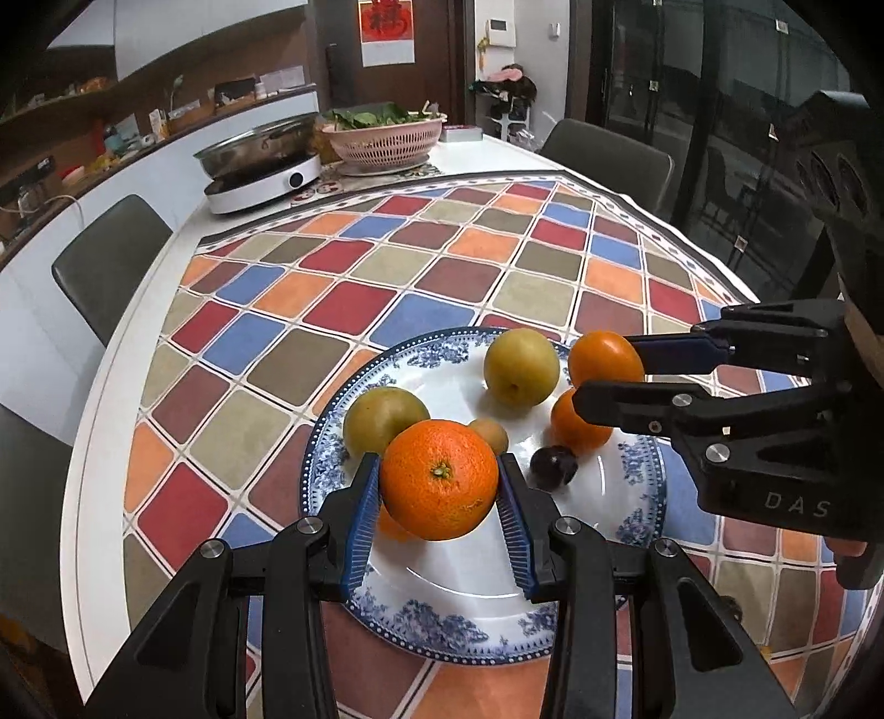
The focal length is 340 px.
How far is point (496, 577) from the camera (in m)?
0.15
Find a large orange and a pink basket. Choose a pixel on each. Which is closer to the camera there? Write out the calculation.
Large orange: pixel (437, 468), depth ≈ 9.4 cm
Pink basket: pixel (391, 146), depth ≈ 49.5 cm
Depths: 9.4 < 49.5
Closer to the camera: large orange
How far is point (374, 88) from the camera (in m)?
1.52
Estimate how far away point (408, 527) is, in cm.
9.6
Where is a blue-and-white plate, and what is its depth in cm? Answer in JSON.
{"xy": [443, 600], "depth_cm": 14.3}
